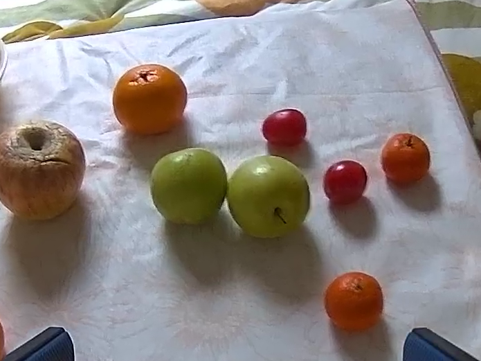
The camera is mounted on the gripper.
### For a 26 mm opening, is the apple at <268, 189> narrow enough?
no

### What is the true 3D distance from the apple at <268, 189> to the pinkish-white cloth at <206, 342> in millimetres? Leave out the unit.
103

